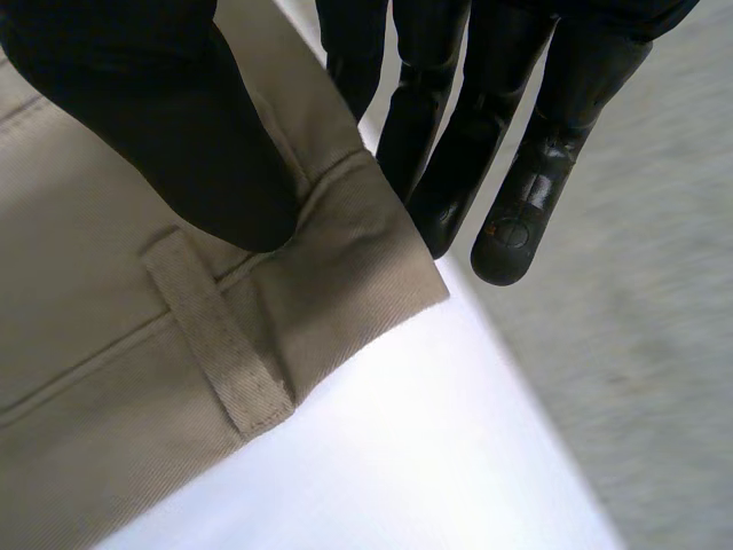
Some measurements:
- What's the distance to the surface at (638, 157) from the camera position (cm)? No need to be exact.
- 50 centimeters
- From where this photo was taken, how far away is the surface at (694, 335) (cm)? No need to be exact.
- 50 centimeters
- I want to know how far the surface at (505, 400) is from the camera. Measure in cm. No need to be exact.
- 54 centimeters
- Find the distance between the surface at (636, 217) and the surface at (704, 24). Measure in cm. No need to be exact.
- 20 centimeters
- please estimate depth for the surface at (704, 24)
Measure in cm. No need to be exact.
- 46 centimeters
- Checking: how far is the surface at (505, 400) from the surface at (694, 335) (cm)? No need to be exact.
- 22 centimeters
